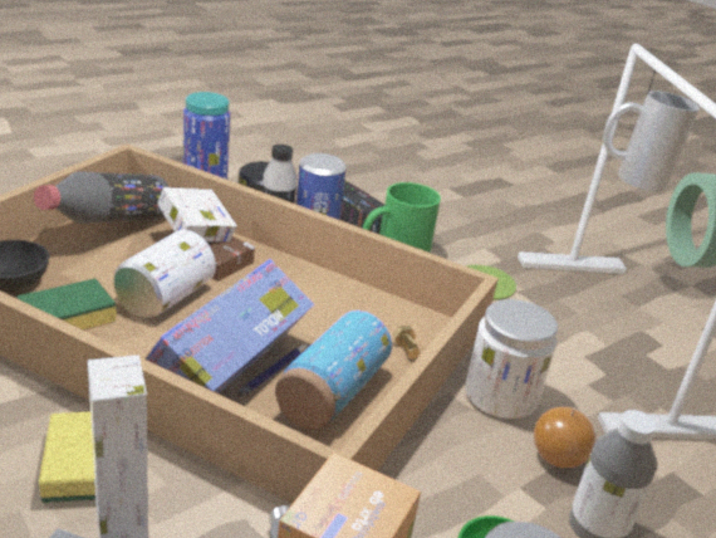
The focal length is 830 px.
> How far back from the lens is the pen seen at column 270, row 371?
92.2 cm
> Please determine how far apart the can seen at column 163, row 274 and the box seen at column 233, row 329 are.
14.8 cm
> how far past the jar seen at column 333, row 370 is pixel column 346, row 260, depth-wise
27.9 cm
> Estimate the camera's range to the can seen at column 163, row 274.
96.6 cm
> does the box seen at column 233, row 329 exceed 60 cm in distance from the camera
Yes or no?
yes
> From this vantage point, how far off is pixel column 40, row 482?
72.9 cm
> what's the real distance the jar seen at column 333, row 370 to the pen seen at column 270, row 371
10.8 cm
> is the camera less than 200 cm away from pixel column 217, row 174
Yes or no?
yes
